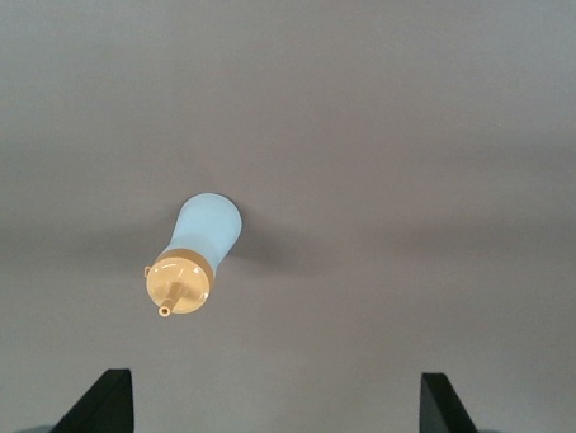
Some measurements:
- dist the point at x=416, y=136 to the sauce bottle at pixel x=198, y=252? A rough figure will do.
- 26 cm
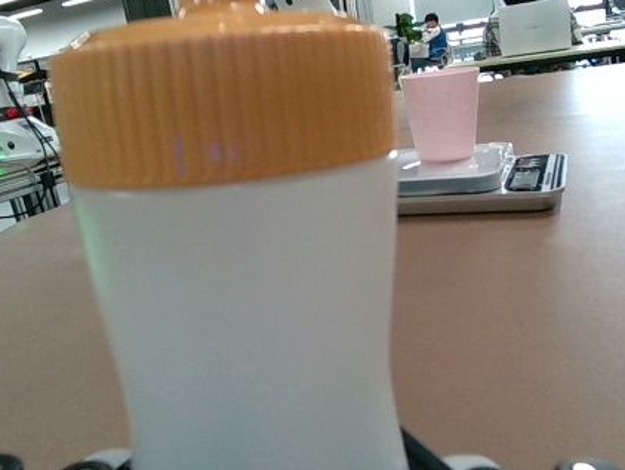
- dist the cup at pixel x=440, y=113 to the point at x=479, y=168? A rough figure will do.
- 6 cm
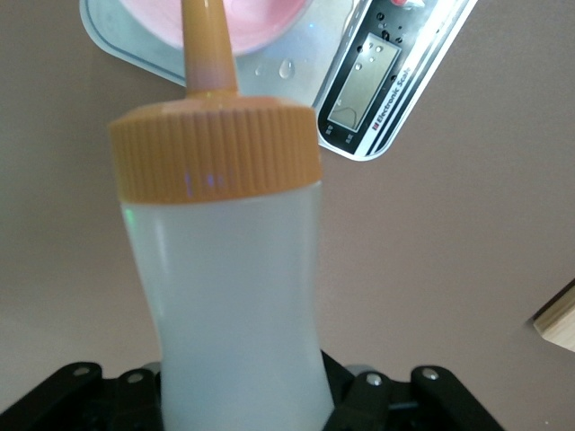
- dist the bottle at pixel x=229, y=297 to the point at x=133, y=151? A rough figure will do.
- 4 cm
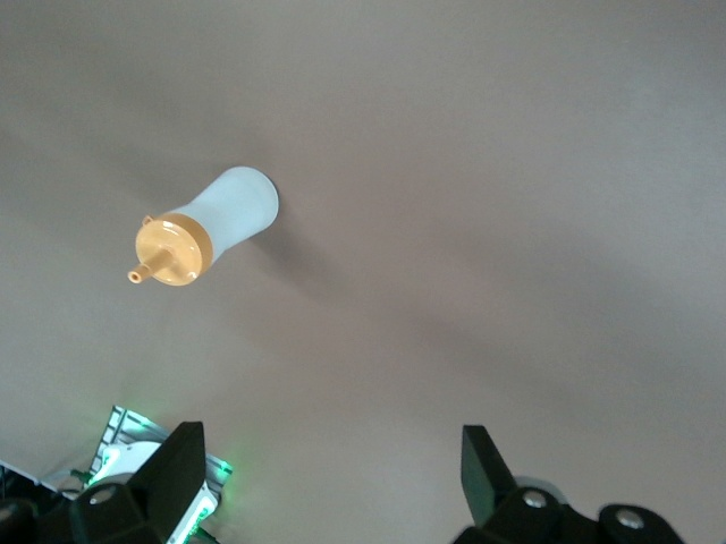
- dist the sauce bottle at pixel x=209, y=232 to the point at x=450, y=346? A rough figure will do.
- 29 cm
